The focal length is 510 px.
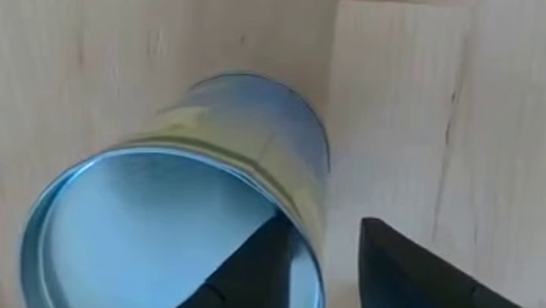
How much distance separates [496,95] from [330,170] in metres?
0.065

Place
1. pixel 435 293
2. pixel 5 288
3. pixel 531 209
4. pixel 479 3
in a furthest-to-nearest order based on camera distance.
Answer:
1. pixel 5 288
2. pixel 531 209
3. pixel 479 3
4. pixel 435 293

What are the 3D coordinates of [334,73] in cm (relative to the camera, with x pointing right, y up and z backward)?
(2.2, 2.9, -18.4)

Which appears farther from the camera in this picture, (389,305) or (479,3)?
(479,3)

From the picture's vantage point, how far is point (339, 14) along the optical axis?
0.584 ft

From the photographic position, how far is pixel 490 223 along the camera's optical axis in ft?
0.642

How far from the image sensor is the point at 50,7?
0.616ft

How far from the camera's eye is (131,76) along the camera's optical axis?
19.2 cm

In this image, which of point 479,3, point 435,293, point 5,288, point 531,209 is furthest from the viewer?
point 5,288

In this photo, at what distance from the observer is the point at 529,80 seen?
0.178 meters

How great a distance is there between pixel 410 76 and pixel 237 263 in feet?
0.402

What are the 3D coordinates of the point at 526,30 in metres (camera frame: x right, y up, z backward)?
(0.086, 0.042, -0.173)

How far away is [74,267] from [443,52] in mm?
136

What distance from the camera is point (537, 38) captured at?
17.4cm

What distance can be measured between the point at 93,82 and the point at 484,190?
154 millimetres

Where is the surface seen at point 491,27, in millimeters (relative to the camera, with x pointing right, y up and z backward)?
(74, 43, -174)

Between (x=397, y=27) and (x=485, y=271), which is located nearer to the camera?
(x=397, y=27)

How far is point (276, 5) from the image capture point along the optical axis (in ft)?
0.587

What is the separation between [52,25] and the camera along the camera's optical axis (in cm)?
19.0

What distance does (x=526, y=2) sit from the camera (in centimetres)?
17.0

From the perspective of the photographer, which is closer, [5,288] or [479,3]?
[479,3]

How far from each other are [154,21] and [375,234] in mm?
126

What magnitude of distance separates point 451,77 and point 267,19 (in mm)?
68
